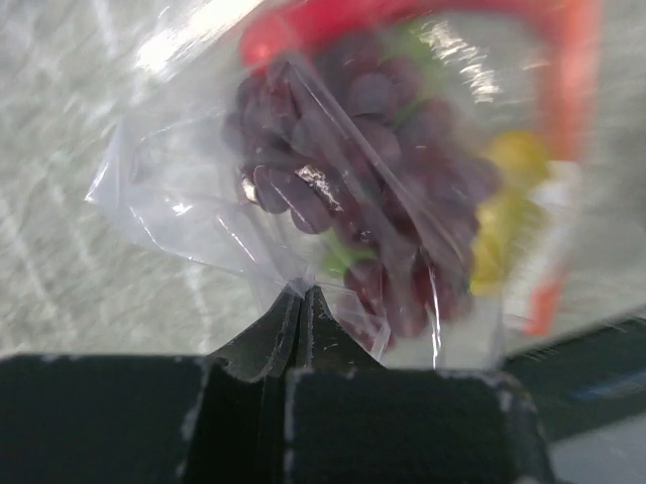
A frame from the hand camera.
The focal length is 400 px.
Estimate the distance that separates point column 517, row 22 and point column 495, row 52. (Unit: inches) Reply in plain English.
Around 0.6 inches, point to point.

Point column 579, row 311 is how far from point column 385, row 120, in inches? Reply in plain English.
Approximately 8.6 inches.

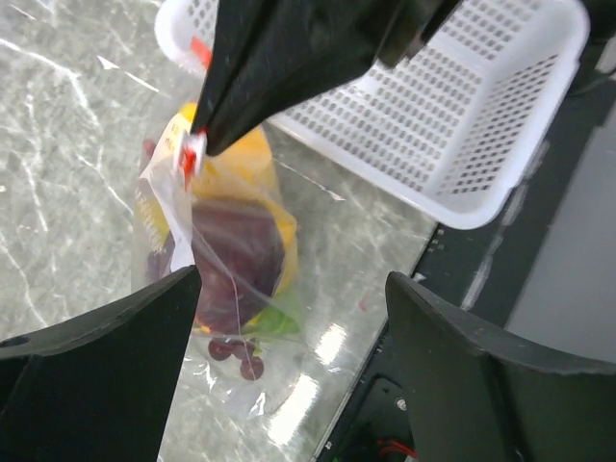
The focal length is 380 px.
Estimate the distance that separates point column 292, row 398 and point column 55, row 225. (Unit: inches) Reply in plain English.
Around 12.3 inches, point to point.

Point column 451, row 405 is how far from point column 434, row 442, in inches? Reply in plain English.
Approximately 0.7 inches.

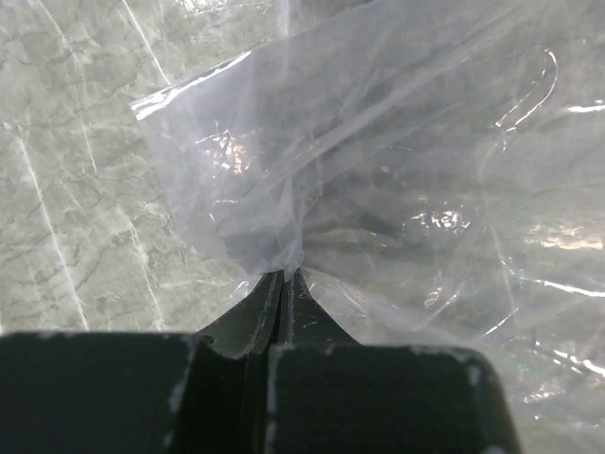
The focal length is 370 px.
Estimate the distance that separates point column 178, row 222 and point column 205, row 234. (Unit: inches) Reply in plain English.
Around 0.4 inches, point to point.

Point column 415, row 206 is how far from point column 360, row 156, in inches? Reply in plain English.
Approximately 1.1 inches.

